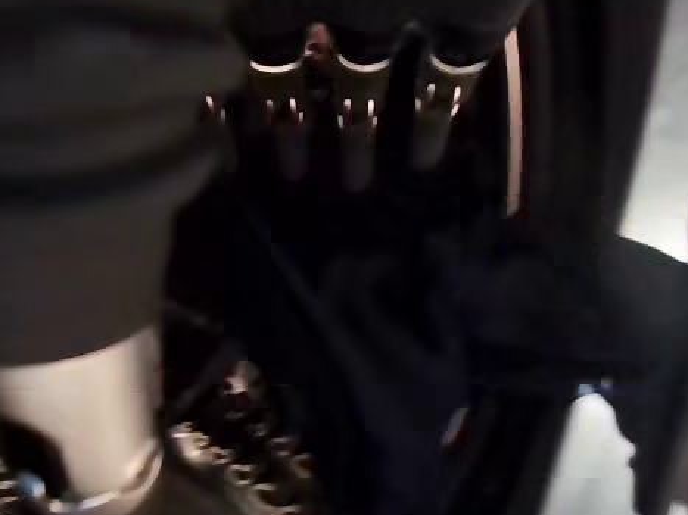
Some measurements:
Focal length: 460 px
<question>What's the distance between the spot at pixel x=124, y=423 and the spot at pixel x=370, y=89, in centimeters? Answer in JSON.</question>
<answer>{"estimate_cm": 10.0}</answer>
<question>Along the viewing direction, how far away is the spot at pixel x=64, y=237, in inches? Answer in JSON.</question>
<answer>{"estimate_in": 2.2}</answer>
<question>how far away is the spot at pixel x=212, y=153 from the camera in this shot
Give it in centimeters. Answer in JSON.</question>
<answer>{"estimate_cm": 6.9}</answer>
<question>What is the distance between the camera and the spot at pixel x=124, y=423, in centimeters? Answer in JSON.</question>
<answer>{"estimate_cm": 8.3}</answer>
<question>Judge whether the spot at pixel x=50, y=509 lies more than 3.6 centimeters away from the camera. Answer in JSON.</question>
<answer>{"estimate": true}</answer>
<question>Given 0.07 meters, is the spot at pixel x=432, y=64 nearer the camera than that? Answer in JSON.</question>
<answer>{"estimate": false}</answer>
